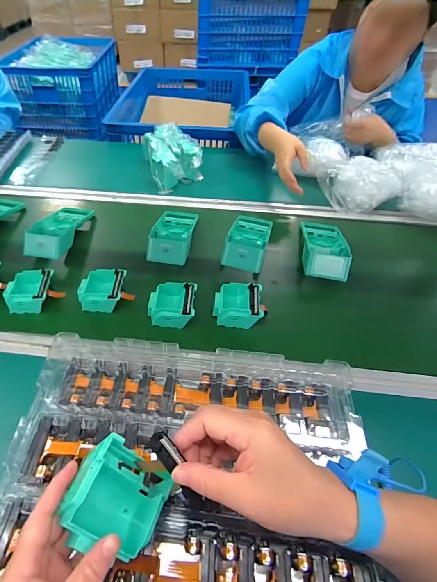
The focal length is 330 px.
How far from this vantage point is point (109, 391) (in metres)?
0.412

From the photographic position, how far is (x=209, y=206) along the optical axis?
32.47 inches

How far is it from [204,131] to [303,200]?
421 millimetres

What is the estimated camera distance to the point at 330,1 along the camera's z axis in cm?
166.0

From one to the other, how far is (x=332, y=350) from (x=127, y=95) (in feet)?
3.870

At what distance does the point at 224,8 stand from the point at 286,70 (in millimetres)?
812

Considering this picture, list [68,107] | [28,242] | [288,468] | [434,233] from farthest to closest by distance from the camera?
1. [68,107]
2. [434,233]
3. [28,242]
4. [288,468]

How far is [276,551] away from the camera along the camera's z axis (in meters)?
0.311

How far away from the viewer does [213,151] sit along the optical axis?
1053 mm

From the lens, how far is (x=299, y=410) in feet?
1.408

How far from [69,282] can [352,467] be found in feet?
1.806

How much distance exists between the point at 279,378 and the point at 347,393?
0.083 metres

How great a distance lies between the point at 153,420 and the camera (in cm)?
38.2

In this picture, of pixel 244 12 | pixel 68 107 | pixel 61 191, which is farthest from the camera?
pixel 68 107

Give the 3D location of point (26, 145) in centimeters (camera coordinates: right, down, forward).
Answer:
(-60.6, -45.6, 94.9)

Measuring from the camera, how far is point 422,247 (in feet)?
3.316

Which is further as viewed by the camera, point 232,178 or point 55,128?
point 55,128

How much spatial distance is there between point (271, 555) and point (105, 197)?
778 mm

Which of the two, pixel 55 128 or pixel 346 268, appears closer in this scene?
pixel 346 268

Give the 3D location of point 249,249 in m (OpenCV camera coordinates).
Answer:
(0.056, -0.083, 0.660)

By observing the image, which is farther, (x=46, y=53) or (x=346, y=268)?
(x=46, y=53)

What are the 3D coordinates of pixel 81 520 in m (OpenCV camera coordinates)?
(-0.114, 0.188, 0.259)

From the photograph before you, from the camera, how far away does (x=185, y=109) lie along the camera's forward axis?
60.07 inches
